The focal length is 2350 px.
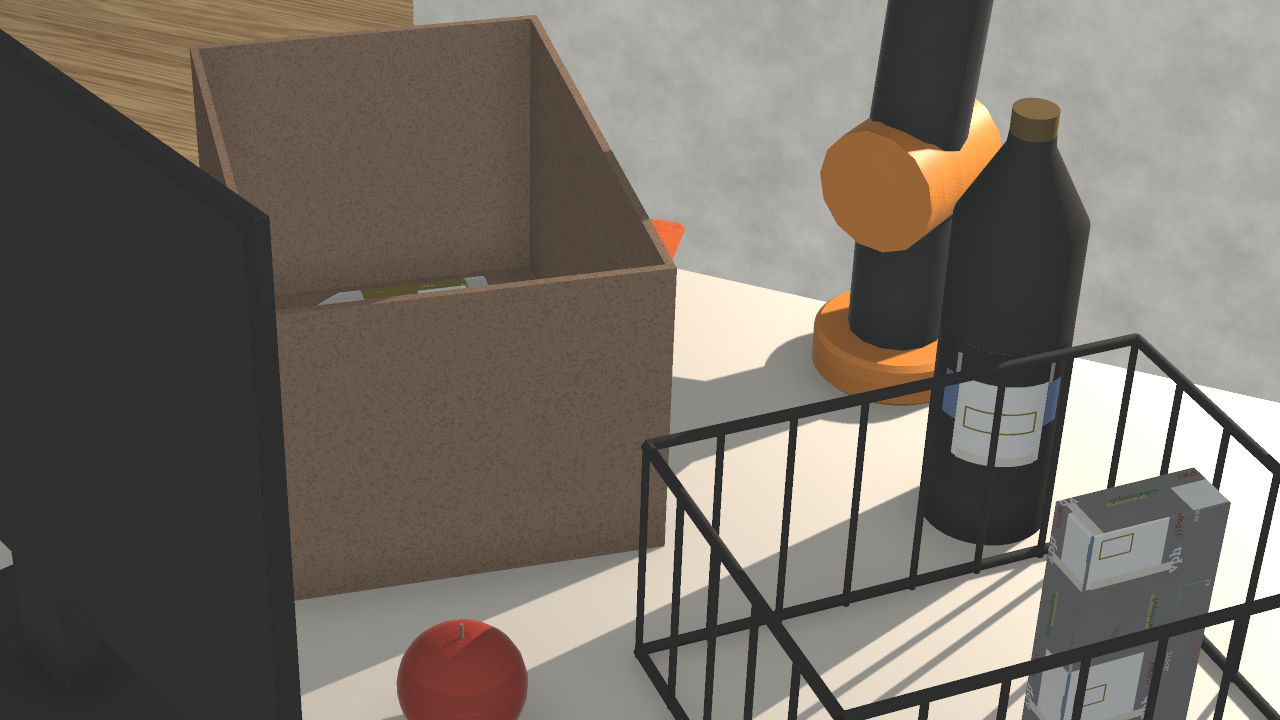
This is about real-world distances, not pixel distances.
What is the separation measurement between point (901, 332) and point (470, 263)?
0.361m

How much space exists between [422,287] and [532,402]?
0.939 ft

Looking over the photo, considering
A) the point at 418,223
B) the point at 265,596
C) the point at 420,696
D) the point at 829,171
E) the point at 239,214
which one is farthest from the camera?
the point at 418,223

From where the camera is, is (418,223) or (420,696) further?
(418,223)

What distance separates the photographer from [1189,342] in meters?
2.176

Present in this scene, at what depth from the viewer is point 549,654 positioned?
4.913ft

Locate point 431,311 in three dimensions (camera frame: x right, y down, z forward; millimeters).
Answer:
(-128, -30, 1442)

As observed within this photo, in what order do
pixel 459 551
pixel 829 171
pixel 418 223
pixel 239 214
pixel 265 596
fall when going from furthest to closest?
pixel 418 223 → pixel 829 171 → pixel 459 551 → pixel 265 596 → pixel 239 214

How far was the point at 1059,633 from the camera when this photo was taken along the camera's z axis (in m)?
1.361

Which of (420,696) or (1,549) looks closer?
(420,696)

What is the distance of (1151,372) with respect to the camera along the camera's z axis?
7.241 feet

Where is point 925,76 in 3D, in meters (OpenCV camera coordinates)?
(0.196, -0.195, 1.618)

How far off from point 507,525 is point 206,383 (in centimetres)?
46.3

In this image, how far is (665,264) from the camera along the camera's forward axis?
147.7 centimetres

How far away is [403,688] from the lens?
139.7 centimetres

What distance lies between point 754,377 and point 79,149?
743 mm

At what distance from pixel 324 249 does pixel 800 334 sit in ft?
1.234

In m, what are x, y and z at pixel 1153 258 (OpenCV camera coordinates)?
(0.468, -0.093, 2.146)

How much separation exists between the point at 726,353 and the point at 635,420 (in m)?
0.280

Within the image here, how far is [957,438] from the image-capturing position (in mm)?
1571

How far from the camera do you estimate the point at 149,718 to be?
4.665ft

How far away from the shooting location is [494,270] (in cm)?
188.3

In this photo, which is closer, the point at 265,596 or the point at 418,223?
the point at 265,596
